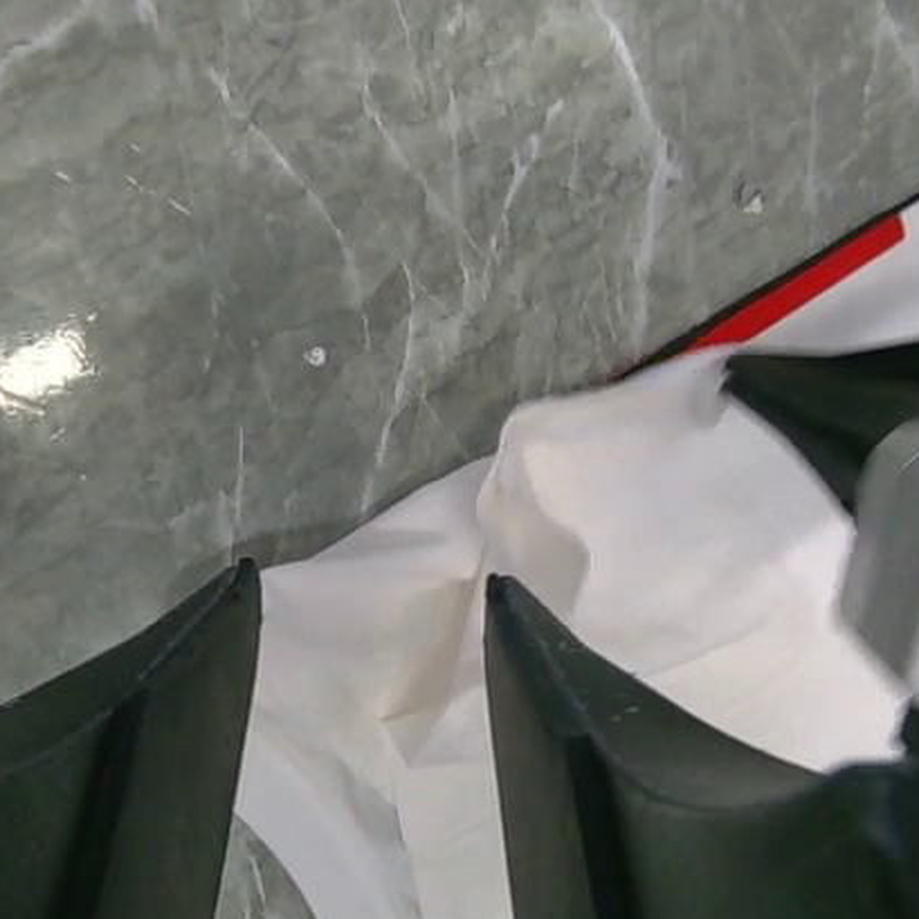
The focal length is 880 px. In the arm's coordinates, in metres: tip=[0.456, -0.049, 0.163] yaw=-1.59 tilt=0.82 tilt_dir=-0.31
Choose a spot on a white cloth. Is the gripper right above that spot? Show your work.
White cloth: at (641, 502)
Where the gripper would land: (261, 491)
Offset right in the image ≈ 0.138 m
Offset up in the image ≈ -0.006 m
Image right, in the arm's axes = (cos(yaw), sin(yaw)) = (cos(-1.59), sin(-1.59)) = (-0.019, -1.000)
Image up, in the arm's axes = (-sin(yaw), cos(yaw)) = (1.000, -0.019)
Move = offset right · image right + offset up · image up = 0.138 · (-0.019, -1.000) + (-0.006) · (1.000, -0.019) = (-0.009, -0.138) m
New position = tip + move = (0.456, -0.049) + (-0.009, -0.138) = (0.447, -0.187) m
Distance to move = √((-0.009)² + (-0.138)²) = 0.138 m
Lined up (within 0.02 m)? 0.138 ≥ 0.02, so no
